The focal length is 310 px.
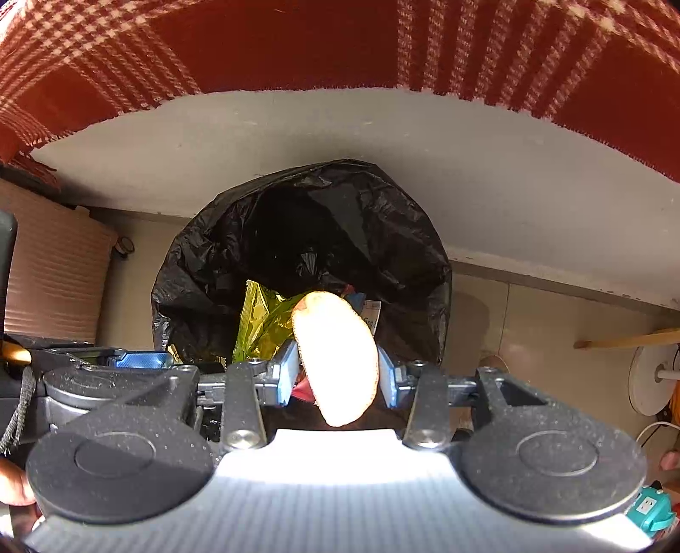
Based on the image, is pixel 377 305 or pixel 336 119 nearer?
pixel 336 119

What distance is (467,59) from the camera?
4.19 inches

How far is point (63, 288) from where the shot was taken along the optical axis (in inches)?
21.98

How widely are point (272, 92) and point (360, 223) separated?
0.140 meters

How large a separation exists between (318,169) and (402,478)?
255 mm

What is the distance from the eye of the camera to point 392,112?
0.729 ft

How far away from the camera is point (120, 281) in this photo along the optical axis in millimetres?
753

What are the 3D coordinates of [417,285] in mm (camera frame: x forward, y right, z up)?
(272, 71, -13)

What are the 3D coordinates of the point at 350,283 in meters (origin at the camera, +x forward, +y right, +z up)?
(0.397, 0.018, -0.016)

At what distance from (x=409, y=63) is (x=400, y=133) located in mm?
129

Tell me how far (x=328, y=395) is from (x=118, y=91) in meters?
0.229

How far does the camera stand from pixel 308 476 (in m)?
0.046

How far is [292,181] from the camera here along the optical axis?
273mm

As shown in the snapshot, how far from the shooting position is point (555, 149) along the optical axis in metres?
0.199

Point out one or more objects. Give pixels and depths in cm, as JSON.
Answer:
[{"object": "red plaid blanket", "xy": [297, 43], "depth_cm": 11.7}, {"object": "white ledge", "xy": [297, 127], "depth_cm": 26.9}]

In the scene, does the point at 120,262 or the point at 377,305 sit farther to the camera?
the point at 120,262

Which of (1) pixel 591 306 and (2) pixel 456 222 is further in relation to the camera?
(1) pixel 591 306

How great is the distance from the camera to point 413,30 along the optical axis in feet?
0.325
